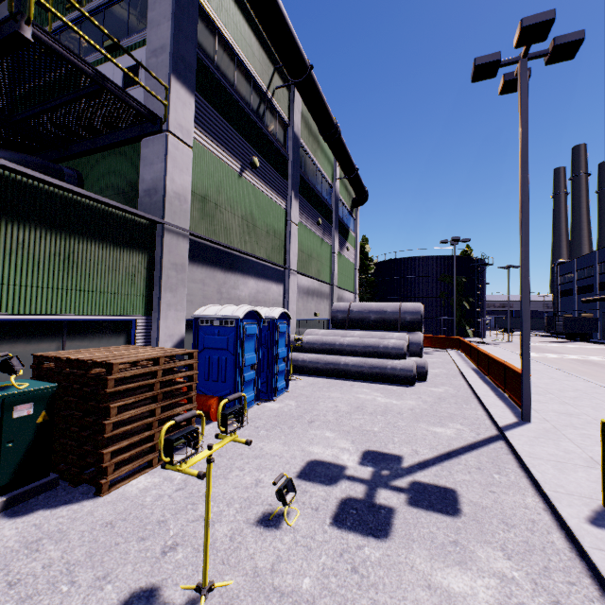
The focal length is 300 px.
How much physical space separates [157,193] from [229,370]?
5116 millimetres

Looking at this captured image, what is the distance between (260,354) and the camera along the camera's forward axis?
9.31m

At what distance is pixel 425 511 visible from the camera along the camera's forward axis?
428 centimetres

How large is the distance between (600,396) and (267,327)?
12.0 metres

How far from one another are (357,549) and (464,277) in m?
48.0

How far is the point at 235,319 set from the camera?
323 inches

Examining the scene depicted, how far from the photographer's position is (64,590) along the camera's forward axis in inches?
116

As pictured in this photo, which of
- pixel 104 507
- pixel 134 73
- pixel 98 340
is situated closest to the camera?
pixel 104 507

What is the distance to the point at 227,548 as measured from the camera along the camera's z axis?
3518 mm

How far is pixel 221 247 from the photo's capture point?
1058cm

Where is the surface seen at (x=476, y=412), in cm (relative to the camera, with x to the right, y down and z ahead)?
(516, 326, 895)

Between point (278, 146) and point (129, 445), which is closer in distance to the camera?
point (129, 445)

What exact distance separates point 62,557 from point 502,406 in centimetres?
1040

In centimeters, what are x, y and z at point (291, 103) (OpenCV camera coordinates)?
(-57, -1040, 1580)

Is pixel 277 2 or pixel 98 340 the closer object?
pixel 98 340

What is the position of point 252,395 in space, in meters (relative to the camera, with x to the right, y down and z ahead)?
(-1.45, 2.73, 8.86)

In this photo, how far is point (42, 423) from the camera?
450cm

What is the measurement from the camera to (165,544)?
11.7 ft

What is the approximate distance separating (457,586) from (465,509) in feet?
4.81

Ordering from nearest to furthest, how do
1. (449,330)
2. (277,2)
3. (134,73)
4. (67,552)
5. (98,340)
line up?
(67,552) < (98,340) < (134,73) < (277,2) < (449,330)

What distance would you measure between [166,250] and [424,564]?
811cm

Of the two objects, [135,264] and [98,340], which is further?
[135,264]

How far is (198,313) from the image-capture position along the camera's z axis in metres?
8.53
